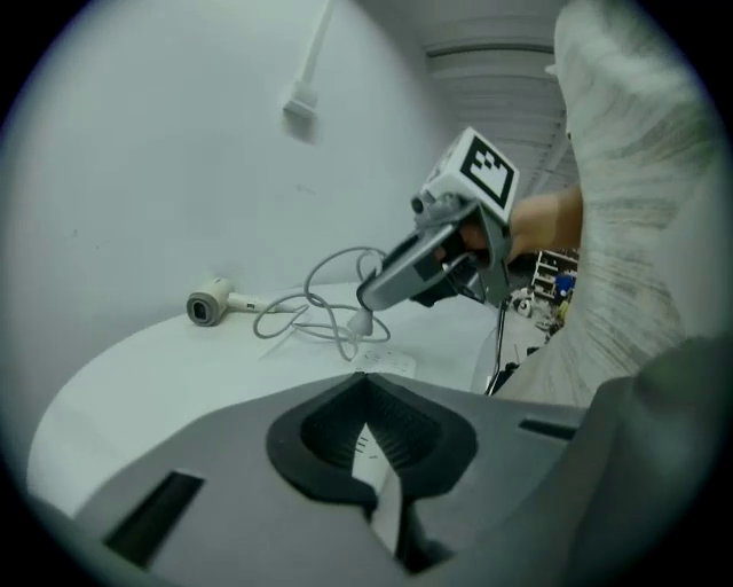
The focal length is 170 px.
is the point at x=462, y=202 nearer to camera compared to the point at x=448, y=377 -> yes
Compare the depth of the point at x=333, y=139 and the point at x=465, y=227. Which is farther? Answer in a sentence. -> Comparing the point at x=465, y=227 and the point at x=333, y=139, the more distant object is the point at x=333, y=139.
distance from the point at x=462, y=202 to the point at x=448, y=377? Answer in a sentence. -> The segment joining the point at x=462, y=202 and the point at x=448, y=377 has a length of 243mm.
How far is the point at x=268, y=260 from where the picture was taken? Answer in a sentence. -> The distance between the lens and the point at x=268, y=260 is 450mm.
Tell me the distance from the camera to the point at x=289, y=142. Answer in a sentence. -> From the viewpoint of this photo, the point at x=289, y=142 is 371mm away.
Guess how far the point at x=393, y=313 is from the lens. Answer in a sentence. -> In camera coordinates, the point at x=393, y=313 has a depth of 451mm.
